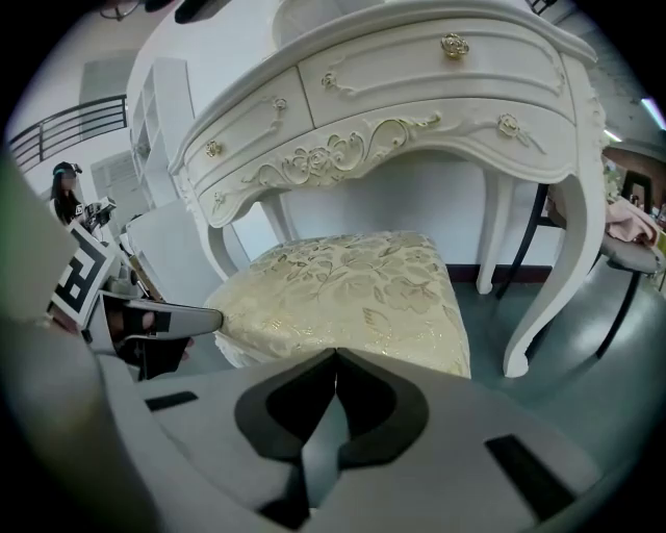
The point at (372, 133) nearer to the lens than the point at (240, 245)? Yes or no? Yes.
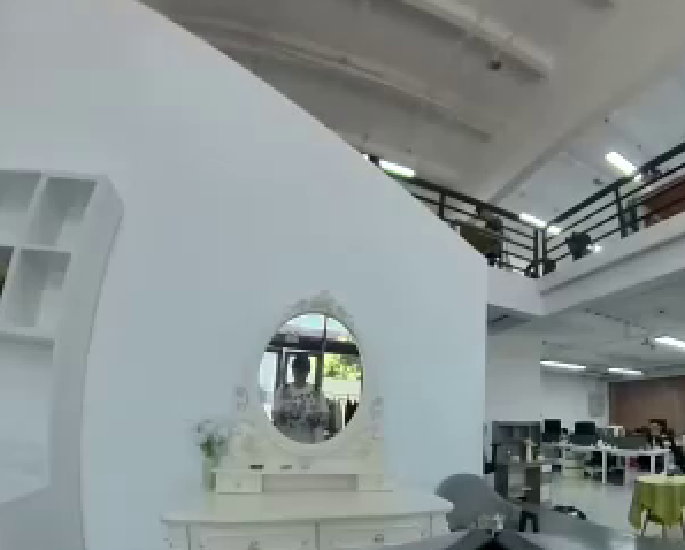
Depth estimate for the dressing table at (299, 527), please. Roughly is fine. About 105 cm.
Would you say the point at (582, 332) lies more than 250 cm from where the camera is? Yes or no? Yes.
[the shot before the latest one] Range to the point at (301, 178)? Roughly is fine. About 23 cm.
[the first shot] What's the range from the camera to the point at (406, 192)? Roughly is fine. About 56 cm.
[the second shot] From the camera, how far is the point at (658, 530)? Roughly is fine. About 199 cm.
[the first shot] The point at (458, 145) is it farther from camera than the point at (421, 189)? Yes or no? No.
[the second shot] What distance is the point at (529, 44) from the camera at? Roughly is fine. About 496 cm.
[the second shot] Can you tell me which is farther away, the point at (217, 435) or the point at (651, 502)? The point at (651, 502).
